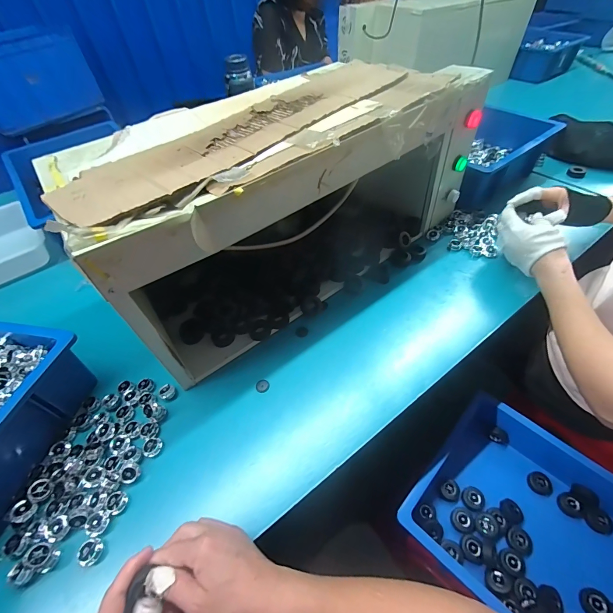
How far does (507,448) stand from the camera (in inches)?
26.48

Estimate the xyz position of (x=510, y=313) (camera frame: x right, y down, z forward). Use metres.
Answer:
(0.365, 0.013, 0.563)

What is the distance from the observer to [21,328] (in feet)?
1.75

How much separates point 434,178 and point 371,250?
0.19 m

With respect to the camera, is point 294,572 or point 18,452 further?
point 18,452

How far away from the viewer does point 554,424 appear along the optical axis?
2.532 feet

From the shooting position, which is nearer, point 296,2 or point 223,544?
point 223,544

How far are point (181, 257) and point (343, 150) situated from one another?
0.26 metres

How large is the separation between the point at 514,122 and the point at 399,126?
670mm

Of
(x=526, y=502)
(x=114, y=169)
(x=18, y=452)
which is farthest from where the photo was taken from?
(x=526, y=502)

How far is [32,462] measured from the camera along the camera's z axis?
0.47 m

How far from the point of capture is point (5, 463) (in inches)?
17.35

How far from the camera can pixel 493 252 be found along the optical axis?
2.157ft

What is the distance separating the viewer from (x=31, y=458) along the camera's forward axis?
0.47m

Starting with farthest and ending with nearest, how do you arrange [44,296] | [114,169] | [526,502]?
[44,296], [526,502], [114,169]

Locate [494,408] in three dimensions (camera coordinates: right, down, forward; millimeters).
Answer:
(393, 213, 657)

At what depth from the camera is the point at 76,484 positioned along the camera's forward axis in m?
0.43

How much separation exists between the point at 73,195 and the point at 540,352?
0.85 meters

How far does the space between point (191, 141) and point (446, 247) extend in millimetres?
543

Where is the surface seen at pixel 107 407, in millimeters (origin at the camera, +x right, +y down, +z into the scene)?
(-316, 161, 499)

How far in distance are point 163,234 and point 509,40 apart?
6.413 ft

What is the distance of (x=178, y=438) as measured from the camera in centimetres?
47.0

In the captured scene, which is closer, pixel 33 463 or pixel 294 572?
pixel 294 572
